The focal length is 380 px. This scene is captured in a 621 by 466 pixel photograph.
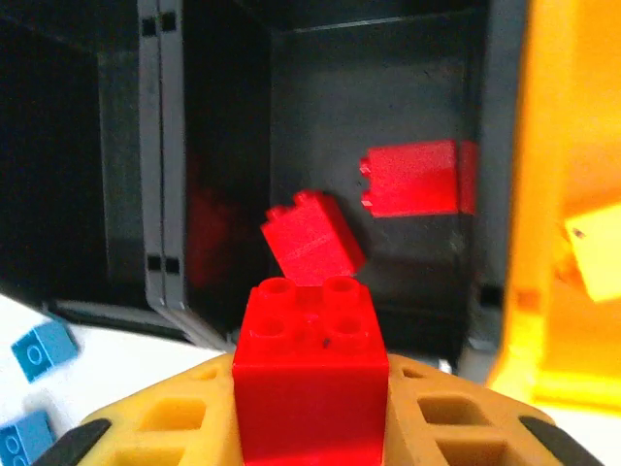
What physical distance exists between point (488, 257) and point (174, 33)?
0.130m

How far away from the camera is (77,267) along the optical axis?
0.234 meters

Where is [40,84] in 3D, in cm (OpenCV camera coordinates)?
(-14.6, -8.2, 20.7)

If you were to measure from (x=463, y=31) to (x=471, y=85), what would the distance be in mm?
46

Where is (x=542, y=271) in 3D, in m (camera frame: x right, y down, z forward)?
(0.066, 0.010, 0.105)

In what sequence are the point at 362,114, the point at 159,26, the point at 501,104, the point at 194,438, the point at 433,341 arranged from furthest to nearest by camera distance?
the point at 362,114, the point at 433,341, the point at 159,26, the point at 501,104, the point at 194,438

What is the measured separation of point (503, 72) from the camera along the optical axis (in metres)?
0.105

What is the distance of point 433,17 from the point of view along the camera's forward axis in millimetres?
176

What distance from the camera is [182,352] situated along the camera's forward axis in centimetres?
24.8

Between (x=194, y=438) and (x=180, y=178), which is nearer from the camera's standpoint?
(x=194, y=438)

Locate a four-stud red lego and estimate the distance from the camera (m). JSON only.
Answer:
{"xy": [309, 335], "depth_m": 0.079}

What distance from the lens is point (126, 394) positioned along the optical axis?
0.271 m

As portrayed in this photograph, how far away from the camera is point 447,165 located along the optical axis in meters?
0.165

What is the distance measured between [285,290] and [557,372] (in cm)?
11.5

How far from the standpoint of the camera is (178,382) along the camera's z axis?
7.6cm

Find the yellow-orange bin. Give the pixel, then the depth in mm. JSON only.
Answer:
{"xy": [543, 146], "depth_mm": 102}

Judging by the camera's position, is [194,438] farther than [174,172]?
No

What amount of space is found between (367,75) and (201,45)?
0.083m

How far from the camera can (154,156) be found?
14.4 cm
